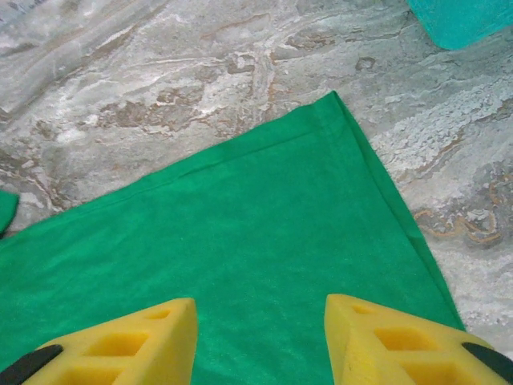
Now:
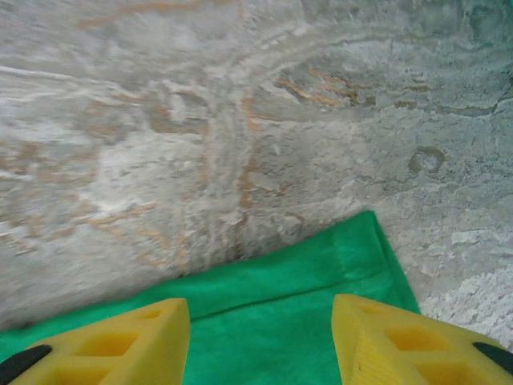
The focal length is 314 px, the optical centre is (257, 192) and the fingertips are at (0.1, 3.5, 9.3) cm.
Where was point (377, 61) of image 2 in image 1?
[334, 24]
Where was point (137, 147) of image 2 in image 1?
[221, 82]
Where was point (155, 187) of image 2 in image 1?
[228, 98]
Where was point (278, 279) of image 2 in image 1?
[286, 131]
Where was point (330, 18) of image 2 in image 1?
[310, 12]
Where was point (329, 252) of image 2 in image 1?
[312, 113]
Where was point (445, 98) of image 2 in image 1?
[371, 33]
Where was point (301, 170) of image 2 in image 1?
[299, 79]
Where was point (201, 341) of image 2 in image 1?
[243, 169]
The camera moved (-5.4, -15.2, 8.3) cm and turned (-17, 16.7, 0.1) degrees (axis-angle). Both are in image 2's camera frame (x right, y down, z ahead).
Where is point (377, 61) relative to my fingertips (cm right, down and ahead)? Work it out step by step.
Match in image 1: (334, 24)
Lens distortion: small
With the camera's turn undone = (334, 24) rotated by (17, -16.7, -0.1) degrees = (247, -115)
Parallax in y = -115 - 61 = -176 px
Pixels from centre = -115 - 192 = -307 px
Depth = (focal length * move down - pixels from centre * move ahead) / parallax = (314 * (-15.2) - (-307) * 8.3) / (-176) = (-4772.8 - (-2548.1)) / (-176) = -2224.7 / (-176) = 12.6 cm
Right of the camera = (x - centre x) * depth / focal length = (377 - 257) * 12.6 / 314 = 4.8 cm
Down from the camera = (y - centre y) * depth / focal length = (61 - 192) * 12.6 / 314 = -5.3 cm
From the fingertips = (right, down, depth) - fingertips = (4.8, -5.3, 12.6) - (0.1, 3.5, 9.3) = (4.7, -8.8, 3.3) cm
If I closed now, would that point be between the fingertips? no
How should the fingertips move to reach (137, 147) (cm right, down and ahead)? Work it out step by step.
Match in image 1: (221, 82)
Lens distortion: small
With the camera's turn undone = (221, 82) rotated by (17, -16.7, -0.1) degrees = (105, -56)
Parallax in y = -56 - 147 = -203 px
Pixels from centre = -56 - 192 = -248 px
Depth = (focal length * move down - pixels from centre * move ahead) / parallax = (314 * (-15.2) - (-248) * 8.3) / (-203) = (-4772.8 - (-2058.4)) / (-203) = -2714.4 / (-203) = 13.4 cm
Right of the camera = (x - centre x) * depth / focal length = (137 - 257) * 13.4 / 314 = -5.1 cm
Down from the camera = (y - centre y) * depth / focal length = (147 - 192) * 13.4 / 314 = -1.9 cm
From the fingertips = (right, down, depth) - fingertips = (-5.1, -1.9, 13.4) - (0.1, 3.5, 9.3) = (-5.2, -5.4, 4.1) cm
If I closed now, would that point be between the fingertips? no
